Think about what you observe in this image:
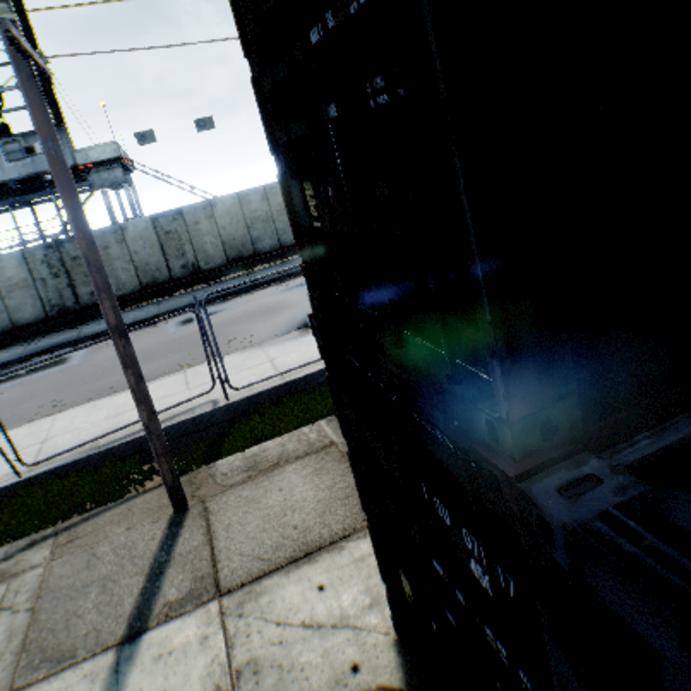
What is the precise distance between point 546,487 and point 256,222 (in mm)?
22787

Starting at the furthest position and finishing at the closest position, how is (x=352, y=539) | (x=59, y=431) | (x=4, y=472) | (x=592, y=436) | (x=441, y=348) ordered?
(x=59, y=431) > (x=4, y=472) > (x=352, y=539) > (x=441, y=348) > (x=592, y=436)

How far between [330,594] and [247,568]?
113 cm

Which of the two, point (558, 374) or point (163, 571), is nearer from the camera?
point (558, 374)

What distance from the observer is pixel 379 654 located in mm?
5098

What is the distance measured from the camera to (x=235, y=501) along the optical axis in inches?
305

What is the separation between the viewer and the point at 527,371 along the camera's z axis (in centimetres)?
186

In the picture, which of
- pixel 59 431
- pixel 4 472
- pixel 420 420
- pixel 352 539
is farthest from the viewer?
pixel 59 431

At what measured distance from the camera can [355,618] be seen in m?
5.50

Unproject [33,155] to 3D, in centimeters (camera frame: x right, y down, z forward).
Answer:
(-1344, -825, 2262)

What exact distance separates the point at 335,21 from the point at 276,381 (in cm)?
945

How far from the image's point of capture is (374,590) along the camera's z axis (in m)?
5.74

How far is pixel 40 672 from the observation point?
19.3ft

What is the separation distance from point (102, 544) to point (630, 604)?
750cm

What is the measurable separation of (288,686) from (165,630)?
163 cm

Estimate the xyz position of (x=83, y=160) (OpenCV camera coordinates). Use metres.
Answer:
(-12.31, -8.75, 24.71)

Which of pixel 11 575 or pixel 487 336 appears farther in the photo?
pixel 11 575

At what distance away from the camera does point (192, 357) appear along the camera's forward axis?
48.8 feet

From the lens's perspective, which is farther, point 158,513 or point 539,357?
point 158,513

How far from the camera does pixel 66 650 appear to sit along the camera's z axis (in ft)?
19.9

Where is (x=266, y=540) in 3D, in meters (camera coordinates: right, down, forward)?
(-0.93, 2.24, 6.84)

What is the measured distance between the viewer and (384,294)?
2.68 metres

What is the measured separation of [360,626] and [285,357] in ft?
24.9
